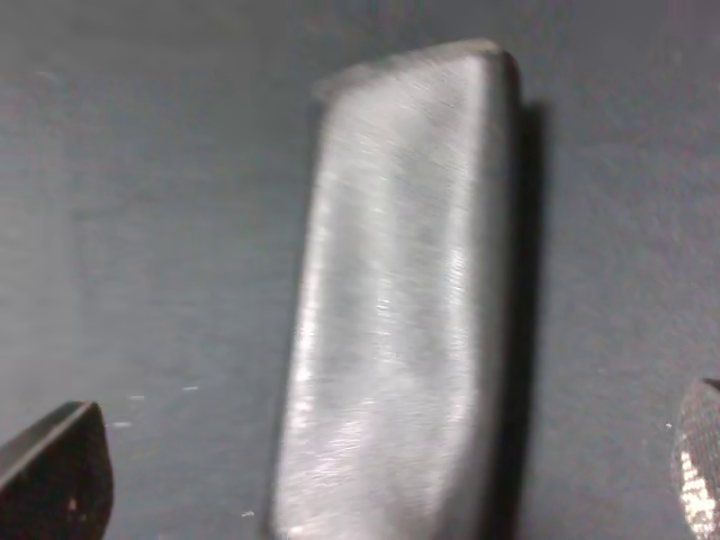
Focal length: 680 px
I'm wondering how far the point at [154, 366] is from the pouch located at [405, 316]. About 11.2 cm apart.
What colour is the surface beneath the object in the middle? Dark grey
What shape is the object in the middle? It is a long, roughly rectangular shape with slightly rounded edges.
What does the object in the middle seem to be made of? Possibly leather or metal
